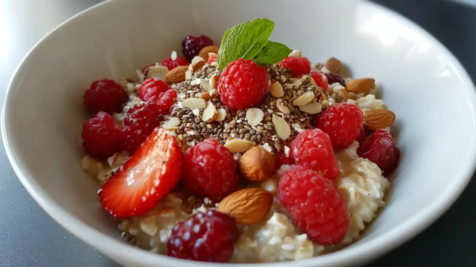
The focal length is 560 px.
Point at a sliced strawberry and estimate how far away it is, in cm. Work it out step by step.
Location: (143, 177)
Edges: (110, 213), (176, 141)
Span in the image = √((176 - 110)² + (213 - 141)²) = 98 px
True span ≈ 3.7 cm
Depth = focal length × true span / span in the image = 560 × 3.7 / 98 = 21.1 cm
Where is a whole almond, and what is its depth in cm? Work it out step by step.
Location: (247, 205)
Edges: (218, 209), (272, 201)
Span in the image = √((272 - 218)² + (209 - 201)²) = 55 px
True span ≈ 2.0 cm
Depth = focal length × true span / span in the image = 560 × 2.0 / 55 = 20.4 cm
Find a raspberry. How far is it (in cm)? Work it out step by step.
Location: (314, 205)
Edges: (286, 170), (341, 241)
Span in the image = √((341 - 286)² + (241 - 170)²) = 90 px
True span ≈ 3.1 cm
Depth = focal length × true span / span in the image = 560 × 3.1 / 90 = 19.3 cm
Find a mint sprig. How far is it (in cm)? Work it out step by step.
Location: (251, 44)
Edges: (220, 46), (290, 49)
Span in the image = √((290 - 220)² + (49 - 46)²) = 70 px
True span ≈ 3.0 cm
Depth = focal length × true span / span in the image = 560 × 3.0 / 70 = 24.0 cm
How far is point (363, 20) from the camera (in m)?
0.289
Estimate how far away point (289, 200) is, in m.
0.200
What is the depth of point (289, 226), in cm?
20.2
